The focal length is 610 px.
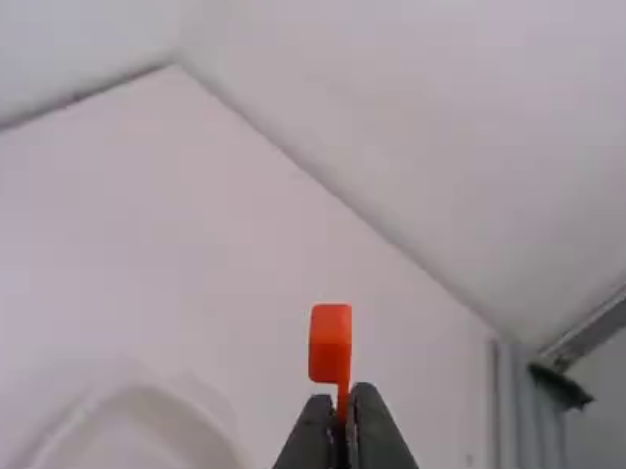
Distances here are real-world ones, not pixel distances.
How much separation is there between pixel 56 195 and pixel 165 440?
0.27 meters

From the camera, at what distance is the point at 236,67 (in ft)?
3.13

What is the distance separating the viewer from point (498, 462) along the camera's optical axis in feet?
2.43

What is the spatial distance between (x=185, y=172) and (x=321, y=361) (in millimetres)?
711

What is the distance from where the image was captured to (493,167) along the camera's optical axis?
89.9 centimetres

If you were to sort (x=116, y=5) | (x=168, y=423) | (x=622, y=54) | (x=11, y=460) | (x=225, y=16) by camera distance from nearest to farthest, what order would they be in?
(x=11, y=460) < (x=168, y=423) < (x=116, y=5) < (x=622, y=54) < (x=225, y=16)

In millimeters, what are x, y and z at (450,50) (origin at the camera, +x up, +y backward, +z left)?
(264, -842, -196)

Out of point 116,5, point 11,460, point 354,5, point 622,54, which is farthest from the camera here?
point 354,5

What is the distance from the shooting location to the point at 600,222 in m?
0.89

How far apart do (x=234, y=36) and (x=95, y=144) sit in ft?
1.09

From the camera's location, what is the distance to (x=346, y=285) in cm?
82.8

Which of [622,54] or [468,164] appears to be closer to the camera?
[622,54]

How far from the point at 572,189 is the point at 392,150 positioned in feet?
0.90

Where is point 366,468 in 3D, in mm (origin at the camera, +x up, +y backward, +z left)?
(-26, -69, -6)

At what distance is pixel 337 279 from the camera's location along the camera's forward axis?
82.7 cm

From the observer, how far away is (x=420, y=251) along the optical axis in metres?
0.99

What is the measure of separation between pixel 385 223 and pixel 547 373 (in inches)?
13.30

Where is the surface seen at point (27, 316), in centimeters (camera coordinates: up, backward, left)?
(-6.6, -50.4, 23.2)

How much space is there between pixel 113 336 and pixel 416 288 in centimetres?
52.5

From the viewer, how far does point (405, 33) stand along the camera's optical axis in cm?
84.9

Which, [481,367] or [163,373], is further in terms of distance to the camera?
[481,367]

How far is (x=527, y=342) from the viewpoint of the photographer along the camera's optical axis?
1.00 metres

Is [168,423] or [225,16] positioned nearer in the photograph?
[168,423]
